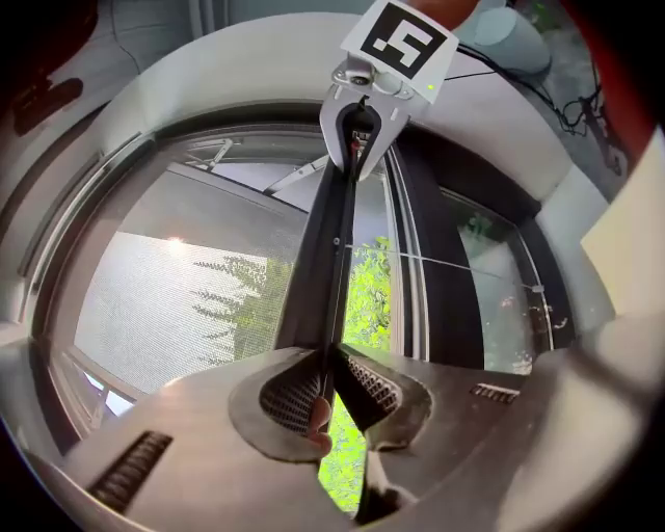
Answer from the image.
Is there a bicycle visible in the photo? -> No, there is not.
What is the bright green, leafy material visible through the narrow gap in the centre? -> It is foliage outdoors.
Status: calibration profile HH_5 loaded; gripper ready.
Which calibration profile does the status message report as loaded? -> The status message reports that calibration profile HH_5 is loaded.
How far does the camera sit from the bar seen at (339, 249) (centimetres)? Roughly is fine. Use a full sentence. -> The z-distance from the camera to the bar seen at (339, 249) is 13 cm.
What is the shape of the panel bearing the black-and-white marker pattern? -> Roughly square
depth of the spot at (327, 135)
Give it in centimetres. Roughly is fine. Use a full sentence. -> The spot at (327, 135) lies at roughly 16 cm from the camera.
